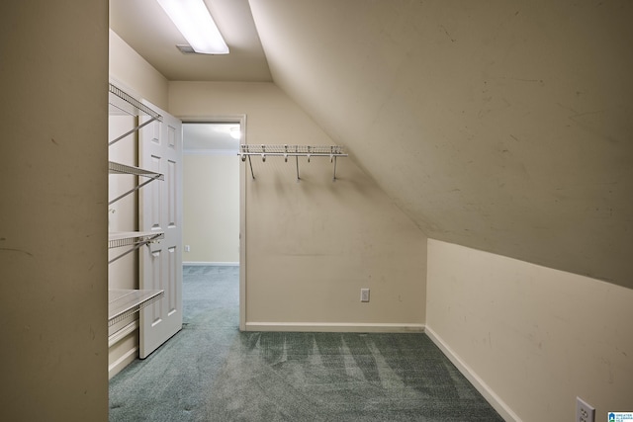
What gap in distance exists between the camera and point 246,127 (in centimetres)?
255

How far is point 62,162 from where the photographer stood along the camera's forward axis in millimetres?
701

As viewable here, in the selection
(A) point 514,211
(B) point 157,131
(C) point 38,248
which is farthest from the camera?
(B) point 157,131

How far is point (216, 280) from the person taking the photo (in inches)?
174

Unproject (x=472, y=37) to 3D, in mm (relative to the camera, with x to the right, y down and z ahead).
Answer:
(372, -416, 667)

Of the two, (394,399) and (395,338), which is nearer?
(394,399)

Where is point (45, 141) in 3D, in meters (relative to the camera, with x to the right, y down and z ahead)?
(-0.64, -0.16, 0.66)

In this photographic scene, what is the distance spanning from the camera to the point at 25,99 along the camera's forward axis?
0.61m

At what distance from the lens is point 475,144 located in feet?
3.12

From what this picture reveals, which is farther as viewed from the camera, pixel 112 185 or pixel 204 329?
pixel 204 329

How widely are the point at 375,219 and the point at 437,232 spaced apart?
0.56 meters

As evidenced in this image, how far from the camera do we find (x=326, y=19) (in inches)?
43.6

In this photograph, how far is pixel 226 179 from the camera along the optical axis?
5562 millimetres

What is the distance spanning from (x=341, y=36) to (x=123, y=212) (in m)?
1.91

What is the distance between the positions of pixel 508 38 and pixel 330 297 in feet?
7.65

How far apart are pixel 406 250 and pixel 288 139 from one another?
1499 mm

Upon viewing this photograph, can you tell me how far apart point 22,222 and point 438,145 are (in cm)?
129

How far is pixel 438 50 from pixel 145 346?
2614 millimetres

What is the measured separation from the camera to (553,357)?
124 centimetres

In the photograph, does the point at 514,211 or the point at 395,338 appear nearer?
the point at 514,211

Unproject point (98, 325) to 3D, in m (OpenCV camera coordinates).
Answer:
(-0.65, 0.34, 0.84)

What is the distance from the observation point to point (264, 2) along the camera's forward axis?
4.45 feet

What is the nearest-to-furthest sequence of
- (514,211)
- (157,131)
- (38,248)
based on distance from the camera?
(38,248)
(514,211)
(157,131)
